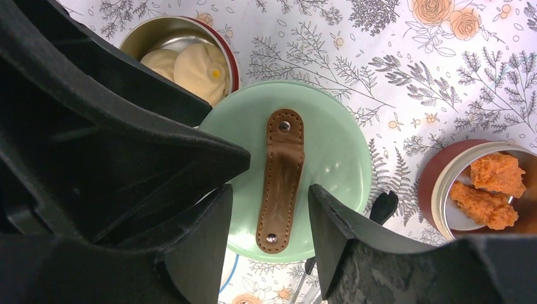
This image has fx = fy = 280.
Moving straight along its axis, the tool tip reaches the level of the food at x=486, y=207 after 5.6 cm.
Taken left-right from the claw, the food at x=486, y=207 is located 22.1 cm right.
To be in line with the cream-lidded bowl at x=446, y=170, the fingertips should slide 17.4 cm right.
